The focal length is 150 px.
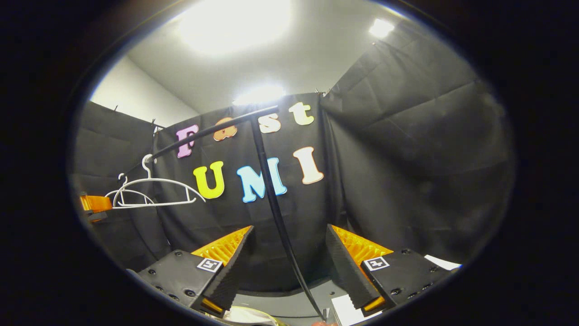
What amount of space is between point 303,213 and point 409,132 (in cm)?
86.1

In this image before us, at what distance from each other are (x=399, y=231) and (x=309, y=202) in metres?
0.65

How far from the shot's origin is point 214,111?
124.1cm

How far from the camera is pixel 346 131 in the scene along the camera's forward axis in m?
0.99

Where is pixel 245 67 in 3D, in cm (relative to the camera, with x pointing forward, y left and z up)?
(186.0, 77.3, 193.7)

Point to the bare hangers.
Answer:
(154,190)

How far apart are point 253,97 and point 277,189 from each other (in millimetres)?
2545

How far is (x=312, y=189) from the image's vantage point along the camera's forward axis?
100.8cm

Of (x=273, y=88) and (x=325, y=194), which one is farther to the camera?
(x=273, y=88)

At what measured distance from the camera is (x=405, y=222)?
20.72 inches

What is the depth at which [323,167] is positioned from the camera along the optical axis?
3.453 feet

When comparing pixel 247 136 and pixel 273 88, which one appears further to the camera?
pixel 273 88

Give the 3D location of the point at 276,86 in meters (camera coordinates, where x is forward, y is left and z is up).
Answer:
(2.498, 0.281, 1.818)

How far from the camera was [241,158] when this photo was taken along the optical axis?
3.617ft

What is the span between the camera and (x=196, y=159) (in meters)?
1.09

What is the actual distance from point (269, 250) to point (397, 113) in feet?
4.09

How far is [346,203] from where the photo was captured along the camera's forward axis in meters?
0.91

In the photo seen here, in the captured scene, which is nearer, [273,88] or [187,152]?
[187,152]
